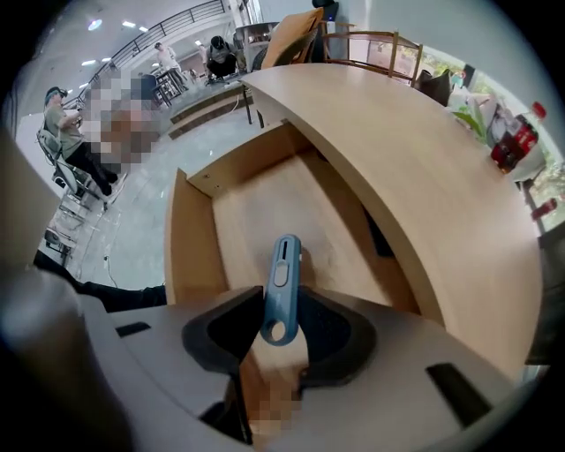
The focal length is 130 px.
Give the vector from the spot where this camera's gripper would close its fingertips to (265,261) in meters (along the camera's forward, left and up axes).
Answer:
(0.081, 0.019, -0.003)

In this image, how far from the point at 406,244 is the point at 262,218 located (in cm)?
18.7

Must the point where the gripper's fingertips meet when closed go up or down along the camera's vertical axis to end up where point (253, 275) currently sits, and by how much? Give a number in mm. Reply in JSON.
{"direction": "down", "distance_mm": 24}

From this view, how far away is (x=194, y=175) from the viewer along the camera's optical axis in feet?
0.646

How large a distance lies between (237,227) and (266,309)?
147 millimetres

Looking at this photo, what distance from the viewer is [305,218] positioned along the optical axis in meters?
0.202

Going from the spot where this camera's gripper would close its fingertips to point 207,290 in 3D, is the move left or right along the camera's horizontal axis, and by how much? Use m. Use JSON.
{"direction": "left", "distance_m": 0.089}

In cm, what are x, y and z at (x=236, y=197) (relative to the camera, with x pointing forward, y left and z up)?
(24.0, 8.8, 4.8)

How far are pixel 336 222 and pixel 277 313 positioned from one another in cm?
14.5

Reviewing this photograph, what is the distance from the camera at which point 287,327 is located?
0.290ft

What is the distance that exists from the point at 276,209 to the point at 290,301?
146 mm

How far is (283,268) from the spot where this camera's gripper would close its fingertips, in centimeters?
1.7

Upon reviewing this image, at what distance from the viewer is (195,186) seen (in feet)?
0.698

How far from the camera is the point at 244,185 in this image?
0.814ft

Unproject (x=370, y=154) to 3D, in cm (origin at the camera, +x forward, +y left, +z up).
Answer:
(8.5, -6.7, 5.3)

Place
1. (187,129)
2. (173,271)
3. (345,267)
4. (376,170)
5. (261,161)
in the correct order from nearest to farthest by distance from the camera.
1. (376,170)
2. (173,271)
3. (345,267)
4. (261,161)
5. (187,129)

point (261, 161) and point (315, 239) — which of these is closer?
point (315, 239)

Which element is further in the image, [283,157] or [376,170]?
[283,157]

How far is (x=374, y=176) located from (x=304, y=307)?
0.356ft

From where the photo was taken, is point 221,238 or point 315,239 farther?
point 221,238

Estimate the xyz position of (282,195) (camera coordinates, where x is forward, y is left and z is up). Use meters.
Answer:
(0.225, 0.000, 0.047)

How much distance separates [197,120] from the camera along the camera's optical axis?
3.840 ft

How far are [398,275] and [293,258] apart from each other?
156 mm

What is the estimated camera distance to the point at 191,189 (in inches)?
7.94

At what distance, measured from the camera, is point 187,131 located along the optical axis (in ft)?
3.970

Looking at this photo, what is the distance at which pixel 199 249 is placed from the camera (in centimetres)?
16.7

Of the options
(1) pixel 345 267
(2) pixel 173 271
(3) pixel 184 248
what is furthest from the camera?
(1) pixel 345 267
